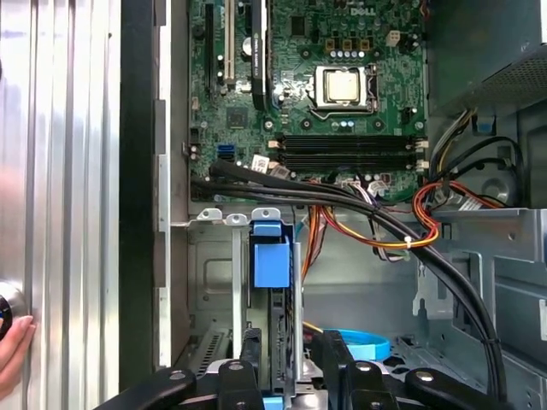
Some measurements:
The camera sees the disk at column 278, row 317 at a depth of 208 mm.
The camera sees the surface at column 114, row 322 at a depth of 354 mm.
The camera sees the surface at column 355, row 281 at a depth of 361 mm.
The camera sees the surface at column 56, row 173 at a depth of 357 mm.
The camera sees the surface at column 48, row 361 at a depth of 352 mm.
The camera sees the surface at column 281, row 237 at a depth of 210 mm.
